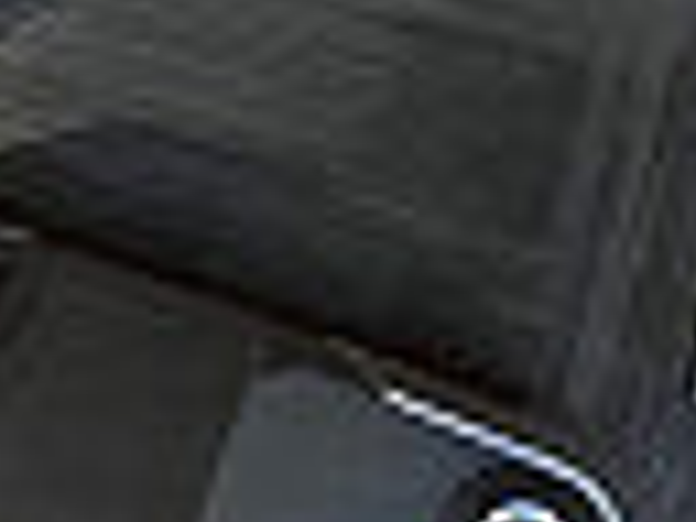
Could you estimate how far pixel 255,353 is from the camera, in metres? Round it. Close to 0.61 metres.
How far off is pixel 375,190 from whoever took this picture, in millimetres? Somewhere near 827 millimetres.
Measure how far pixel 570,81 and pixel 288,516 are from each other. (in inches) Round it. They're about 18 inches apart.
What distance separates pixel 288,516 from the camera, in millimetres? About 541 millimetres.
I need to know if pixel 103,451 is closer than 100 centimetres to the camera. yes
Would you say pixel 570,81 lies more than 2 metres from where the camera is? no
